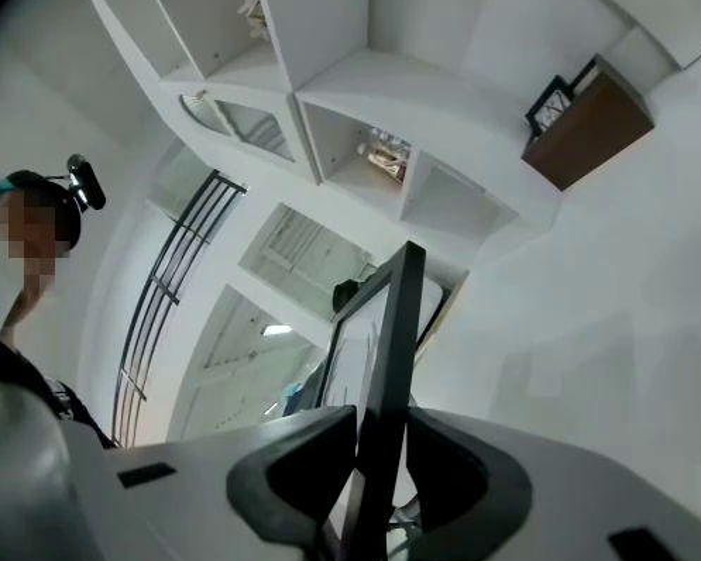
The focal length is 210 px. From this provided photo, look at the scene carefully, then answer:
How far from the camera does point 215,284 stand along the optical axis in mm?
2095

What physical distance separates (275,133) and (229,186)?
2.586 m

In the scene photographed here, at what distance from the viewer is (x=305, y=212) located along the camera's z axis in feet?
6.685

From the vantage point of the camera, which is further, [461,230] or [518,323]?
[461,230]

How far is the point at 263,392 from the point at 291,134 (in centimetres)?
495.0

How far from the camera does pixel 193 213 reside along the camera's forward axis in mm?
2520

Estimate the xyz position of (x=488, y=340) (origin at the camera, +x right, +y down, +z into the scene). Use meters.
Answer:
(0.201, 0.086, 0.263)

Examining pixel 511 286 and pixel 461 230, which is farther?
pixel 461 230

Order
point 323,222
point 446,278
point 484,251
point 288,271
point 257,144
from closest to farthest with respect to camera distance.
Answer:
point 484,251
point 257,144
point 446,278
point 323,222
point 288,271

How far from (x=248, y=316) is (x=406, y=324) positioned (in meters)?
3.455

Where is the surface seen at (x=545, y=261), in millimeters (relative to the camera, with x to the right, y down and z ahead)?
(268, -34, 226)

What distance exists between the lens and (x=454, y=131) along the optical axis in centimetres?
29.3

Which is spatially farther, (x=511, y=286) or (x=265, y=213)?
(x=265, y=213)

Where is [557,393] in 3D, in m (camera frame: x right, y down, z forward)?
(0.160, 0.087, 0.105)

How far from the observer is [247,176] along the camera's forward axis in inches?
80.75

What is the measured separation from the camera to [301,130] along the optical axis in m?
0.425

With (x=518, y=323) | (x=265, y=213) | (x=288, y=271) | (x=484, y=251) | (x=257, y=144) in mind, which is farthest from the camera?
(x=288, y=271)

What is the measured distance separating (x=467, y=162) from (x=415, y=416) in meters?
0.349

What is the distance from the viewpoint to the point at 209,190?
2557 mm

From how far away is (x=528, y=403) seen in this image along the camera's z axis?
13.1 cm

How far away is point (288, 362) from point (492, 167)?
4811 mm

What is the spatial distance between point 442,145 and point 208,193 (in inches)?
124.87

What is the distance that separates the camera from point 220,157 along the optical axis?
191.6cm
